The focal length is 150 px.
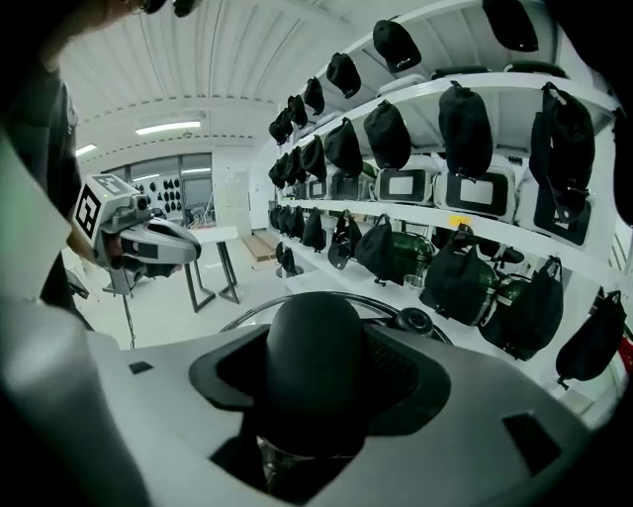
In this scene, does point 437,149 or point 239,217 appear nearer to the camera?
point 437,149

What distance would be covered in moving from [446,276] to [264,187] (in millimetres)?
4552

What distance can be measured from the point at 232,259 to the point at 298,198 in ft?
6.308

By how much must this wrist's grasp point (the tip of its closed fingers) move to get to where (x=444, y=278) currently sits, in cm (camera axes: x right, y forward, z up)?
(33.2, 19.7, -1.2)

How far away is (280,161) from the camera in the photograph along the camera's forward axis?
3.476 ft

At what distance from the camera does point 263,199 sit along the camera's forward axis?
4039 millimetres

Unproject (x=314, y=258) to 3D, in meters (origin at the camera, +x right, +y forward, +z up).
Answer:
(-0.008, 1.035, -0.043)

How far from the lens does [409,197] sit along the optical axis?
1.918 ft

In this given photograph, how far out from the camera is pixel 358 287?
2.336ft

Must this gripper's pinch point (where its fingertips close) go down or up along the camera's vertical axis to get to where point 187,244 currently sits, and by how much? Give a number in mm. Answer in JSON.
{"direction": "up", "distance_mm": 64}

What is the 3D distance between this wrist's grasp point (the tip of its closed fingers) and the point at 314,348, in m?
0.024

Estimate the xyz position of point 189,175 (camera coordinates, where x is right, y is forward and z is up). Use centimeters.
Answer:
(-332.1, 298.9, 203.5)

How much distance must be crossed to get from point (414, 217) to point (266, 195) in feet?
14.194

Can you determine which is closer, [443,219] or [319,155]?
[443,219]

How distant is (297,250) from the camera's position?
1225 millimetres

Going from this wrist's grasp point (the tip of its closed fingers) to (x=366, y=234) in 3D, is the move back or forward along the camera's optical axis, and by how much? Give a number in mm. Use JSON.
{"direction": "forward", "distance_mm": 439}

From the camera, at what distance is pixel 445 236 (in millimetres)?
1503

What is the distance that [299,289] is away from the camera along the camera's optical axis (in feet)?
4.920

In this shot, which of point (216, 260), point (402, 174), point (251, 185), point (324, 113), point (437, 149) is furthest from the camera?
point (251, 185)

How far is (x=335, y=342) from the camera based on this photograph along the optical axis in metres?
0.088

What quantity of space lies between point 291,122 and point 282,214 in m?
0.753

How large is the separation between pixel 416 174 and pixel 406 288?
0.489m

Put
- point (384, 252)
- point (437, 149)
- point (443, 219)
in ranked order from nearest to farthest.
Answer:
point (443, 219)
point (384, 252)
point (437, 149)

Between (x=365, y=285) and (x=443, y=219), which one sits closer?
(x=443, y=219)

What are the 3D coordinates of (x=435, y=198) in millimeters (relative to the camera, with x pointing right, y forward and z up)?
(489, 490, 220)

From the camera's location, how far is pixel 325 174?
2.498 feet

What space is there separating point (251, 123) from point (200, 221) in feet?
9.120
